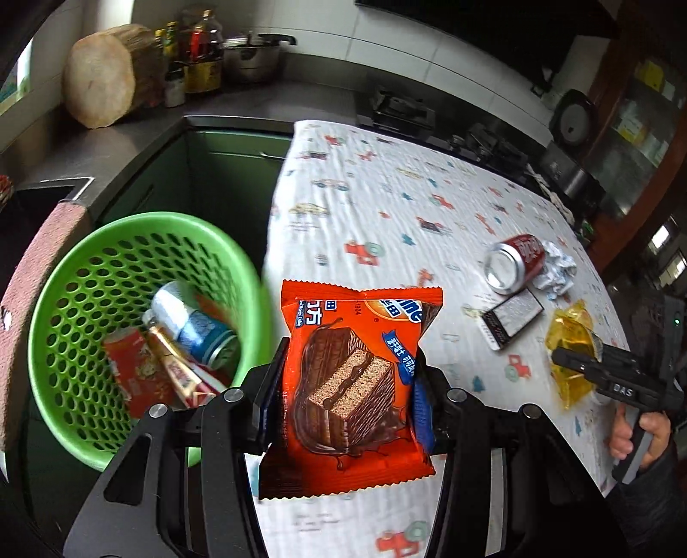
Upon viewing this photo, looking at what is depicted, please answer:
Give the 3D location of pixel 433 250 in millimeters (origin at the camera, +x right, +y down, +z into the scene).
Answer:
(110, -34, 324)

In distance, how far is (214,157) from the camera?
573 mm

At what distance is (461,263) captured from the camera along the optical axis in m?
0.32

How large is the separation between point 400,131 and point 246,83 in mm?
546

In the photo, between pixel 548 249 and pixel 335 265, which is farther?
pixel 548 249

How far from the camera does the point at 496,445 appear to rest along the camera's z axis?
6.0cm

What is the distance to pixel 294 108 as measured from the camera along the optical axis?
58.1 cm

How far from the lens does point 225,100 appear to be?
1.823ft

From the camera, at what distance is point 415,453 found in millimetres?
78

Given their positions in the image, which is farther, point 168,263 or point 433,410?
point 168,263

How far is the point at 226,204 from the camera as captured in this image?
69.3 centimetres

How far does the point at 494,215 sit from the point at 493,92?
87.1 cm

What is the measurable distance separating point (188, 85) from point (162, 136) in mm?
270

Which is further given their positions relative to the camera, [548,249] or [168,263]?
[548,249]

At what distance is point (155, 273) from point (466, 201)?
1.684ft

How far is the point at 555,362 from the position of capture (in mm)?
197

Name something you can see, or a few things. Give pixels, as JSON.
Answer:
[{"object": "dark sleeve", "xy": [653, 494]}]

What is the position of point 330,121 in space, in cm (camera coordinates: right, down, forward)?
(-3.8, -37.9, 56.4)
